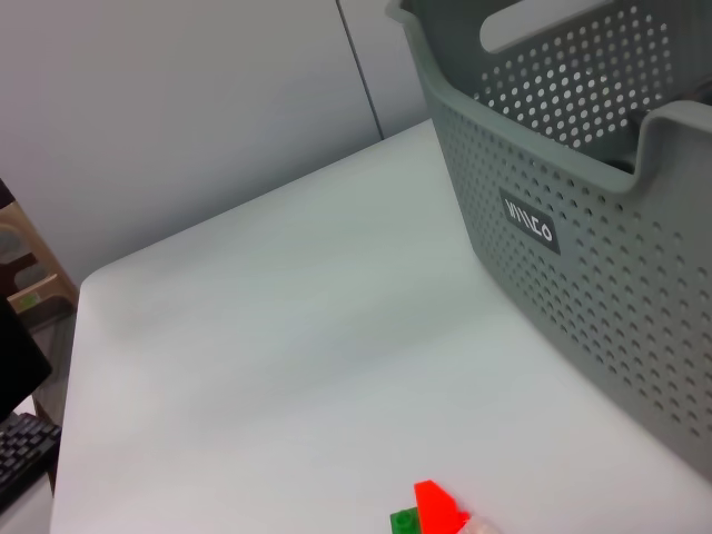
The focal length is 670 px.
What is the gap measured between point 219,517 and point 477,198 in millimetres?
243

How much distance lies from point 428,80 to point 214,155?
16.28 inches

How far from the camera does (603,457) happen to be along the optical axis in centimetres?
33.7

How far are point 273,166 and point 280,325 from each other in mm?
293

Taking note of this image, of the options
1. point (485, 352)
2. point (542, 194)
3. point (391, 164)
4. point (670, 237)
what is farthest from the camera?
point (391, 164)

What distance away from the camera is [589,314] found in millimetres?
328

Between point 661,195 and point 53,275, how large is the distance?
2.376 meters

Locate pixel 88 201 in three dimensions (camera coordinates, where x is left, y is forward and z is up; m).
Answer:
(0.297, 0.735, 0.075)

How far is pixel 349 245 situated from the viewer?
0.593 meters

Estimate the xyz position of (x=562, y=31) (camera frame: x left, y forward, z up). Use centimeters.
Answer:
(-14.4, 49.3, 17.3)

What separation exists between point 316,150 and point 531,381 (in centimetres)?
45.7

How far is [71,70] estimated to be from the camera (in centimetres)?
67.1

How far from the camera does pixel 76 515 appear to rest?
0.435m

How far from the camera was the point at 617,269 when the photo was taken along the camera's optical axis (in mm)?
282

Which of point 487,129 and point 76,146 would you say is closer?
point 487,129

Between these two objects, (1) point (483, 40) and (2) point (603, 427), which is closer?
(2) point (603, 427)

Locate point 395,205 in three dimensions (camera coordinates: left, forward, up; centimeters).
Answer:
(-3.0, 62.3, 6.1)

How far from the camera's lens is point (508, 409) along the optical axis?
1.255ft

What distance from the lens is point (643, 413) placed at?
0.328 m

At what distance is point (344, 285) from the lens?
0.543 m

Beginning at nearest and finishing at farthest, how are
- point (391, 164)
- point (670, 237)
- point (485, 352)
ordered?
point (670, 237)
point (485, 352)
point (391, 164)

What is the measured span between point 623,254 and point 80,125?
59.5 centimetres

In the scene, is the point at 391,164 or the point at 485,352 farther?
the point at 391,164
